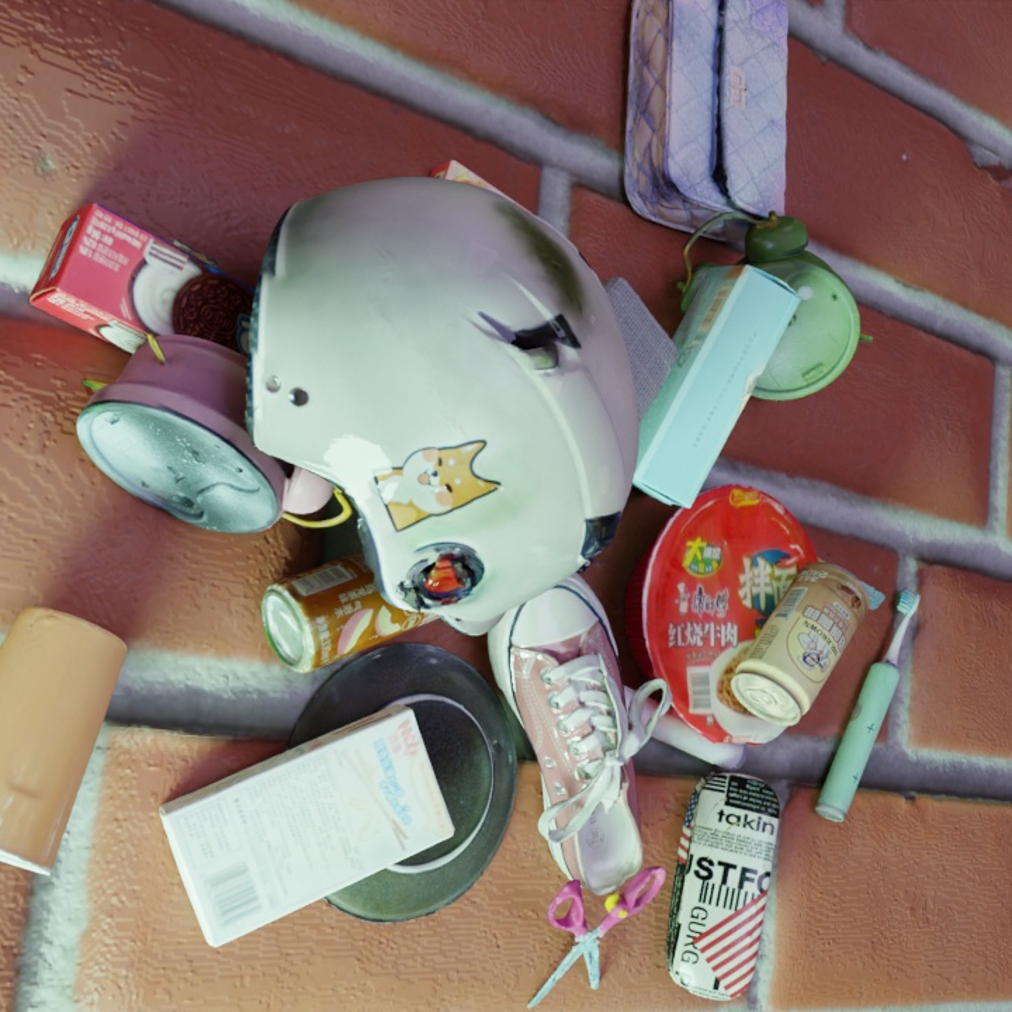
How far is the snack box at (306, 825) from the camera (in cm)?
76.5
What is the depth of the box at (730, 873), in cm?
97.4
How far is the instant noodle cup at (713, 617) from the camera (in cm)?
97.4
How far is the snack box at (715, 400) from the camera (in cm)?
93.0
